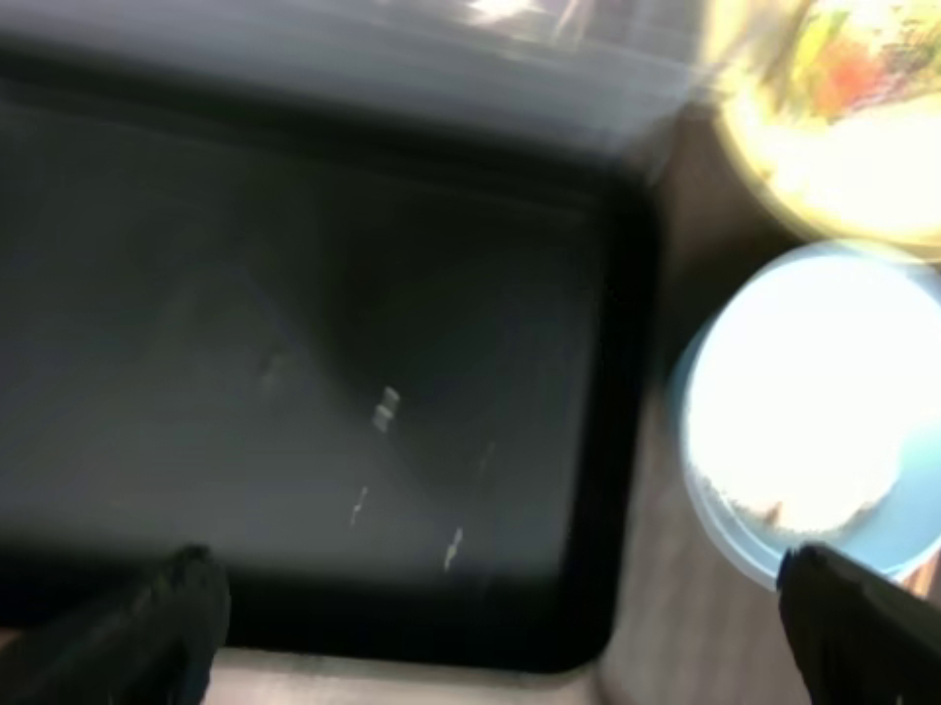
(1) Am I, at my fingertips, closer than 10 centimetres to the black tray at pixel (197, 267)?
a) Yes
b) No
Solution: b
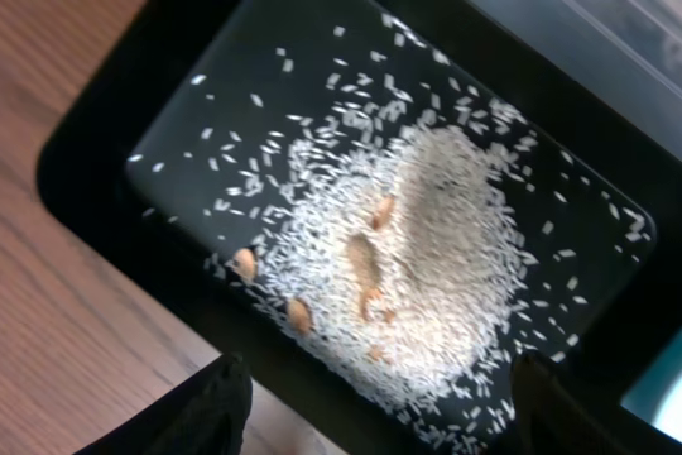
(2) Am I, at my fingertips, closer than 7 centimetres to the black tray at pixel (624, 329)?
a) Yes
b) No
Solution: b
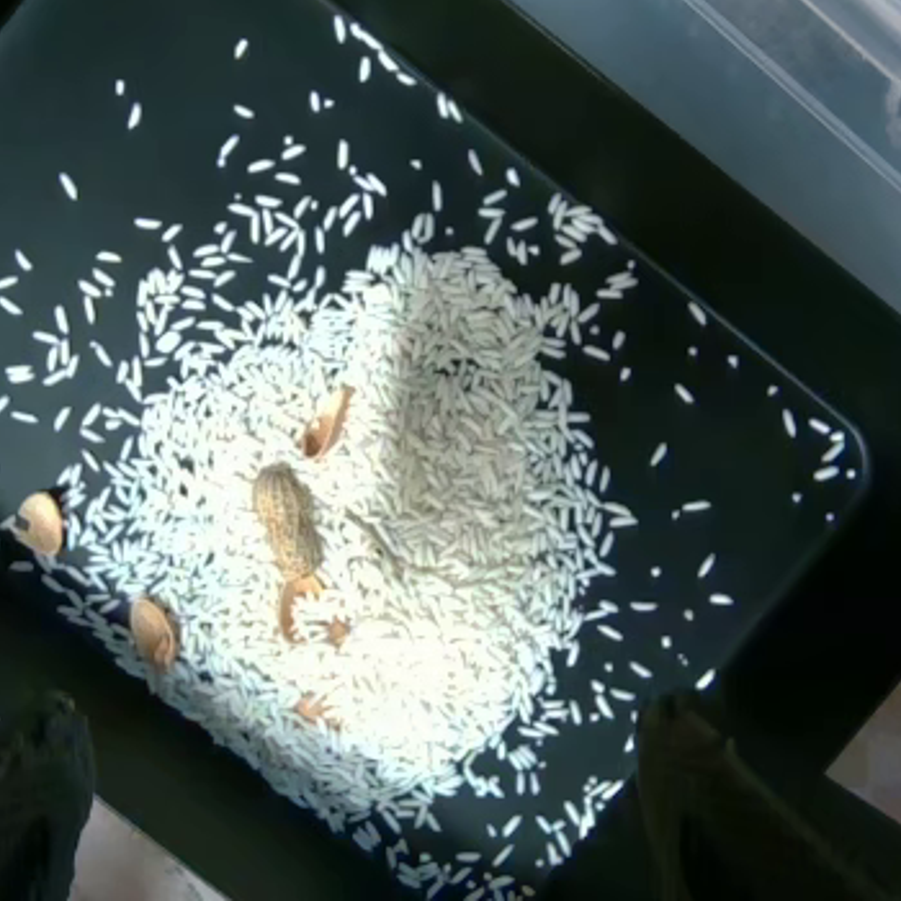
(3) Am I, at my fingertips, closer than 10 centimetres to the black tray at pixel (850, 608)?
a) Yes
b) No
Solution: b
